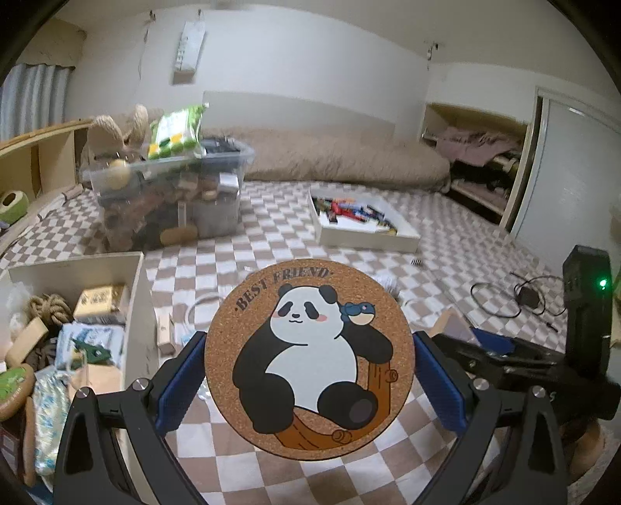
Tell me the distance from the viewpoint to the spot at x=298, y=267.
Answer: ~11.0 centimeters.
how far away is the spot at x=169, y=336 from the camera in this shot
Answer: ~25.2 centimeters.
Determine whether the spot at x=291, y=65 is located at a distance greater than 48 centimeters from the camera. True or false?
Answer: True.
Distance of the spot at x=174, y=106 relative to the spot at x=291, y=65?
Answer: ~63.9 centimeters.
